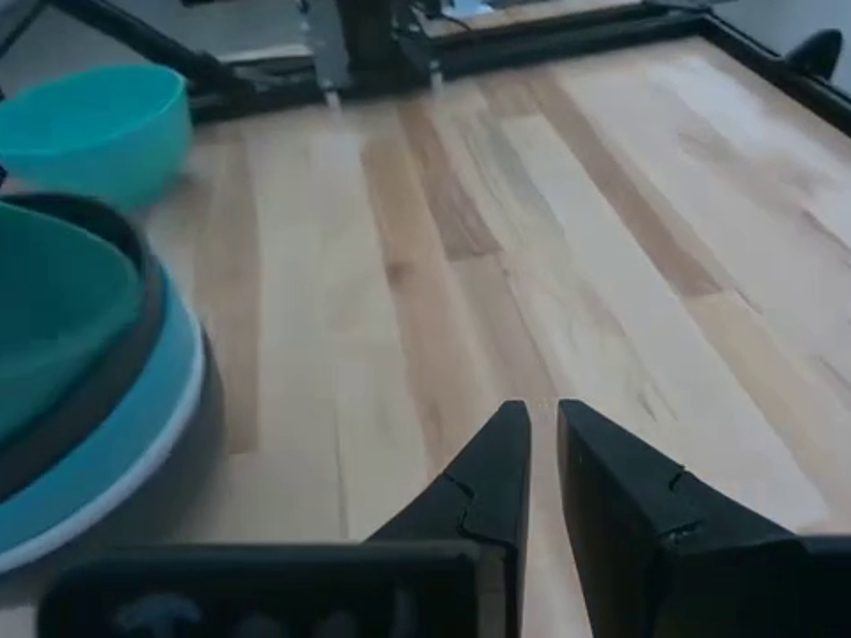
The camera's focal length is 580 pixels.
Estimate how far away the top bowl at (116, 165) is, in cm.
45.4
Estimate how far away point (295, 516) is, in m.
0.279
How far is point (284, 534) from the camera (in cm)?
27.2
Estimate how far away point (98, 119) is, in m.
0.497
